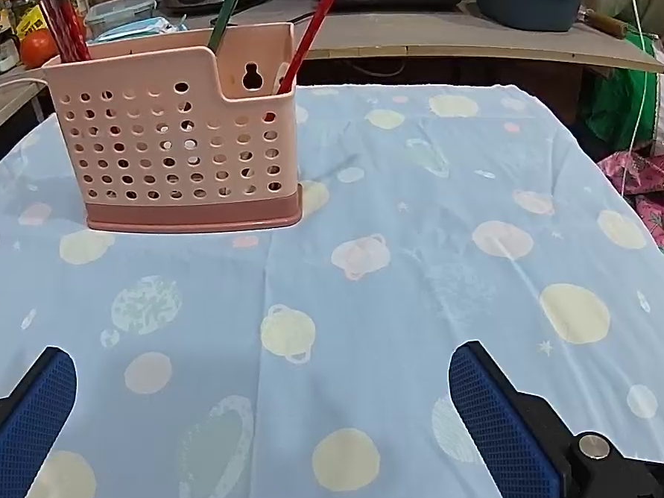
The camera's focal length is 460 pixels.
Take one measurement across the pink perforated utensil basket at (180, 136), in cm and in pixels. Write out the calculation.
True size ≈ 15.8 cm
Edges: (166, 34), (180, 232)
Apparent size = sqrt((180 - 166)^2 + (232 - 34)^2) = 198 px
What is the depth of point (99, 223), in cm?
37.9
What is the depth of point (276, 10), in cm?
87.1
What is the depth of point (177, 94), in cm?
30.2
